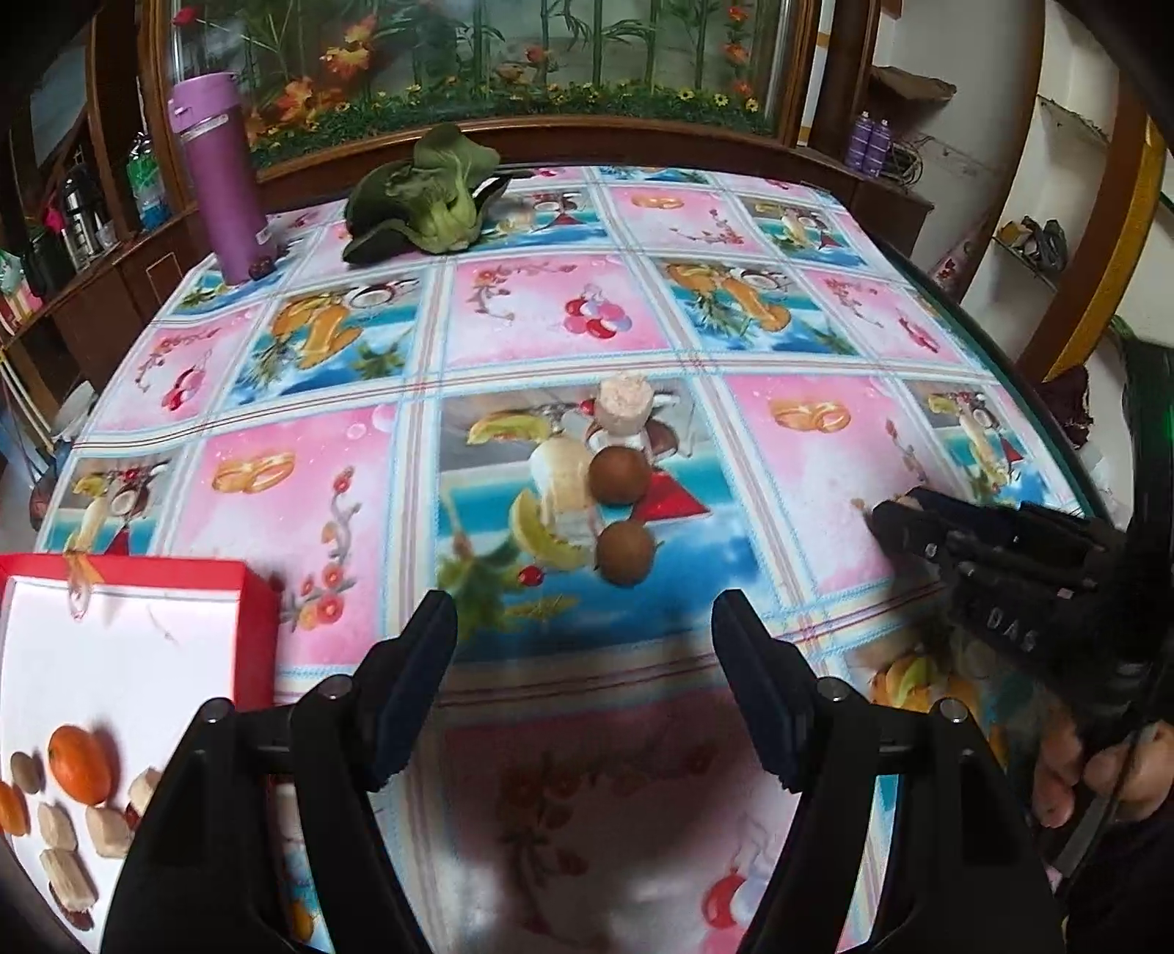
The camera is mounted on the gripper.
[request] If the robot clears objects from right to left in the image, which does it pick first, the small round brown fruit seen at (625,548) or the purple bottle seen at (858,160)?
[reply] the purple bottle
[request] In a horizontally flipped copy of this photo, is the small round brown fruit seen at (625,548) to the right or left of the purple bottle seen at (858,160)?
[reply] right
